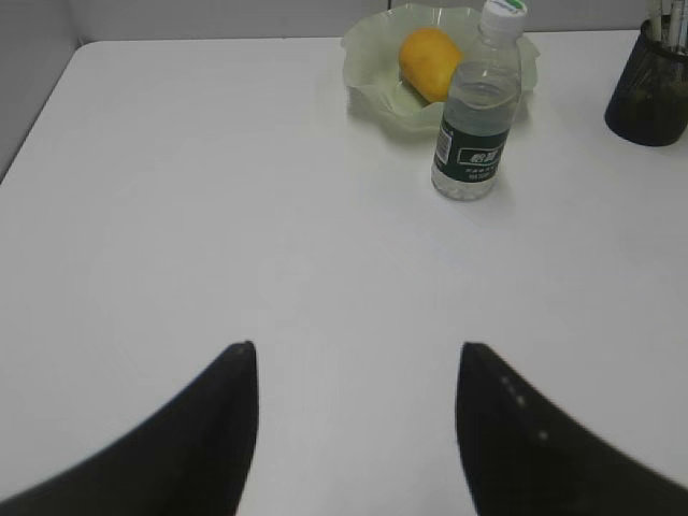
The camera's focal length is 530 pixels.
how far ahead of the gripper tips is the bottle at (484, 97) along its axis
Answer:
About 12.7 in along the axis.
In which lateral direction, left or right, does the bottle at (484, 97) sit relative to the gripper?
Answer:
Going by the photo, right.
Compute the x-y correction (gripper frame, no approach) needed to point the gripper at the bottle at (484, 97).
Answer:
Go 4.1 in right and 1.2 in up.
